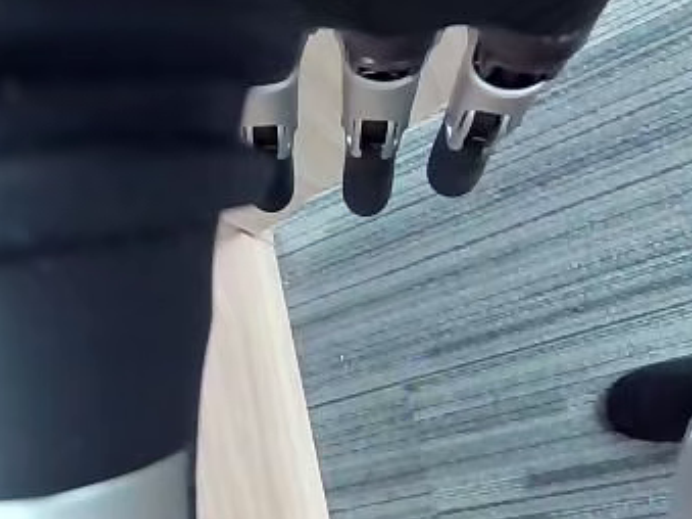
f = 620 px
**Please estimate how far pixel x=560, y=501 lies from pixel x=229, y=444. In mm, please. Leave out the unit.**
319

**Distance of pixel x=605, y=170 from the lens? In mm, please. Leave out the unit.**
625

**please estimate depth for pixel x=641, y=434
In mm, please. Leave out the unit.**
554

